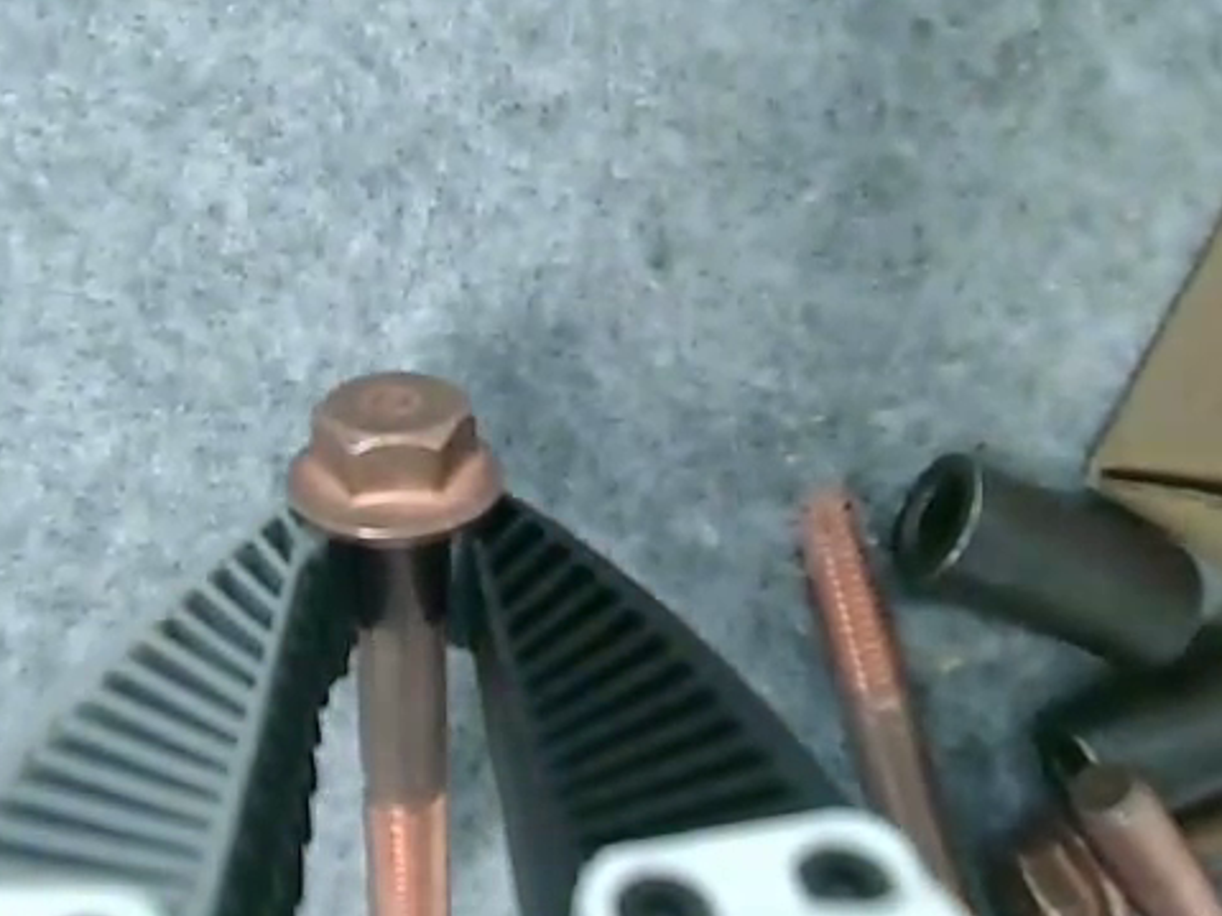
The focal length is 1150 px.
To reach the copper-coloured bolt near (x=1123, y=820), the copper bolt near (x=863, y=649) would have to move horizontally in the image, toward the right.
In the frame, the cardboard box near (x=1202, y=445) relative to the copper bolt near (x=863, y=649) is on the right.
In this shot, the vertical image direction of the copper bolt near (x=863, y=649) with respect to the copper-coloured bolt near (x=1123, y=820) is up.
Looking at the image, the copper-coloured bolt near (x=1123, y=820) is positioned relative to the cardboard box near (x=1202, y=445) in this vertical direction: down.
